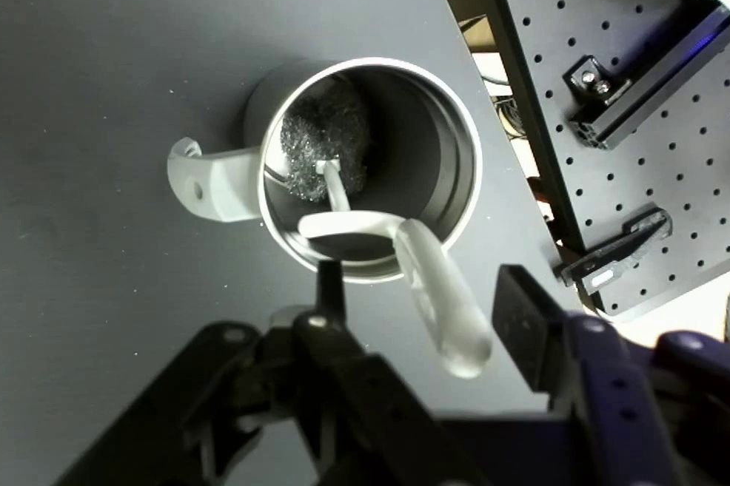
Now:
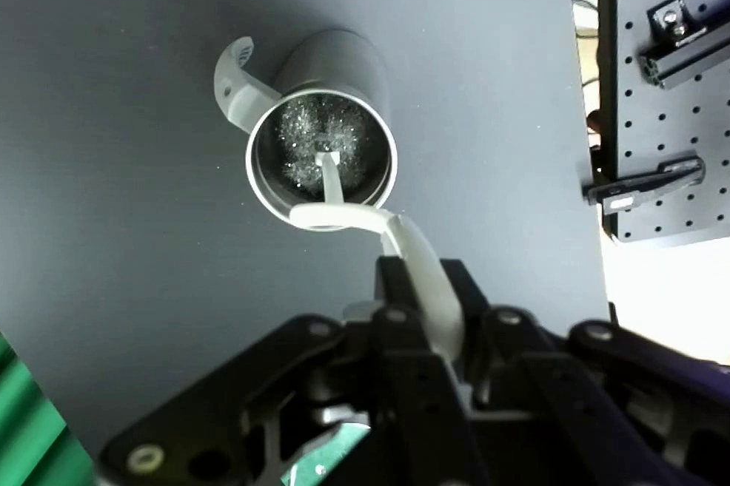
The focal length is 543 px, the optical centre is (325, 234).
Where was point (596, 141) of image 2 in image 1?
[547, 211]
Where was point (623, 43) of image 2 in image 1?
[548, 112]
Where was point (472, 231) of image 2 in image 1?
hidden
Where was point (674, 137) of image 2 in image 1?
[629, 194]
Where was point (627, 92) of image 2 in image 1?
[568, 161]
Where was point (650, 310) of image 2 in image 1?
hidden
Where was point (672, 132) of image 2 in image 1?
[625, 190]
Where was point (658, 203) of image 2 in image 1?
[636, 266]
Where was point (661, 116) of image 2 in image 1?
[609, 176]
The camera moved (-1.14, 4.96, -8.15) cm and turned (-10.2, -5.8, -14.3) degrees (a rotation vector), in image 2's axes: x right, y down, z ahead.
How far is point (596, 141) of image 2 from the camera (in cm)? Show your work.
In image 1: (547, 211)
Lens distortion: small
Corrected for the turn = (547, 211) rotated by (10.2, 5.8, 14.3) degrees = (629, 177)
Shift in y = 177 - 141 = 36 px
Pixels from centre = 177 - 234 = -57 px
Depth = (focal length * move down - pixels from centre * move ahead) / shift = (543 * 4.96 - (-57) * (-8.15)) / 36 = (2693.28 - 464.55) / 36 = 2228.73 / 36 = 61.9 cm
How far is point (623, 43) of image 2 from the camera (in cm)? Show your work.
In image 1: (548, 112)
Lens distortion: small
Corrected for the turn = (548, 112) rotated by (10.2, 5.8, 14.3) degrees = (667, 71)
Shift in x = 667 - 623 = 44 px
Pixels from centre = 667 - 325 = 342 px
Depth = (focal length * move right - pixels from centre * move ahead) / shift = (543 * (-1.14) - 342 * (-8.15)) / 44 = (-619.02 - (-2787.3)) / 44 = 2168.28 / 44 = 49.3 cm
